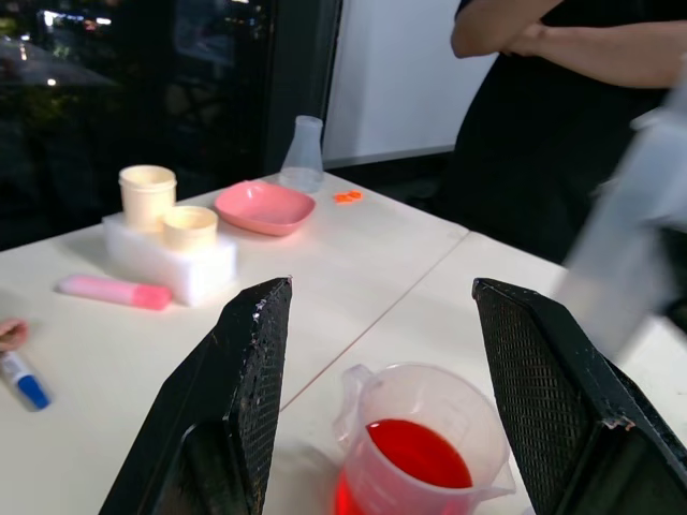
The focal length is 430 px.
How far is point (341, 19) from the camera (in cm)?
107.3
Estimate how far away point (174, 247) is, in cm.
45.3
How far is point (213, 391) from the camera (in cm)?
6.3
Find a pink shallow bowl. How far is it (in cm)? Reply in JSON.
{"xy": [262, 207], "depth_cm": 69.2}
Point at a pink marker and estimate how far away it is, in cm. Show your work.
Position in the image: (113, 292)
Edges: (59, 283), (171, 300)
Size in pixels = √((171 − 59)² + (300 − 283)²) = 113 px
Real size ≈ 11.7 cm
Distance from the camera = focal length × real size / size in pixels = 430 × 11.7 / 113 = 44.5 cm
